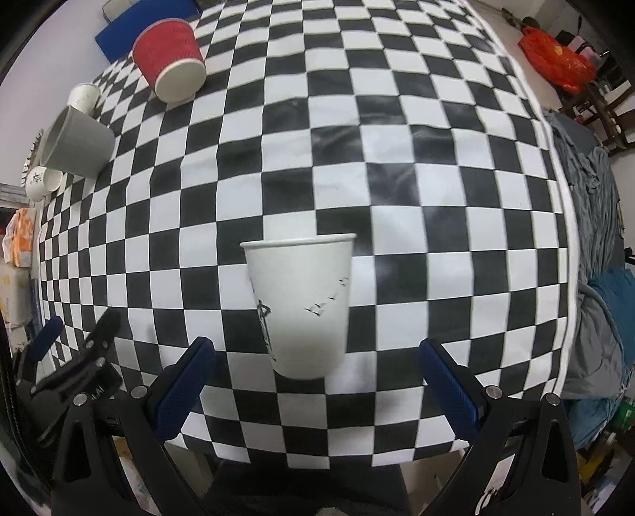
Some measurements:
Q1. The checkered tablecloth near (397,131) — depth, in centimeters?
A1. 18.6 cm.

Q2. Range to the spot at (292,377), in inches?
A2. 5.9 in.

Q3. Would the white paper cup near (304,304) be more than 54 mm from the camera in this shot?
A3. Yes.

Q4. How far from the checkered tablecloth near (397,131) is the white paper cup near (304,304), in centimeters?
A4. 17.2 cm.

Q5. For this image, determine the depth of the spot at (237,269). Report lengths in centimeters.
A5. 20.3 cm.

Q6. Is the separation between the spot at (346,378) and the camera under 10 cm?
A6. No.

